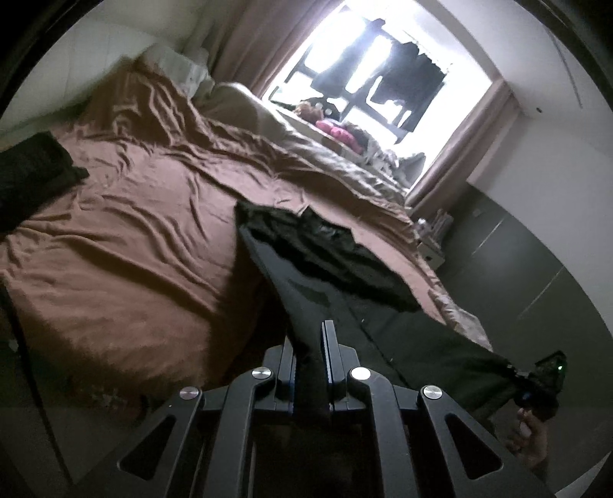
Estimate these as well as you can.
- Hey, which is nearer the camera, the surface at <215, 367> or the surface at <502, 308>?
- The surface at <215, 367>
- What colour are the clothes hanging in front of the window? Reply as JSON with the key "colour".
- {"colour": "black"}
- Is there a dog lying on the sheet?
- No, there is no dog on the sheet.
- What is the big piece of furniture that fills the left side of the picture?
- A bed
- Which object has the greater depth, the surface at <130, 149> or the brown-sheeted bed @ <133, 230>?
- The surface at <130, 149>
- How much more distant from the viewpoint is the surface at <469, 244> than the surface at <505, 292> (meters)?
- 0.403 m
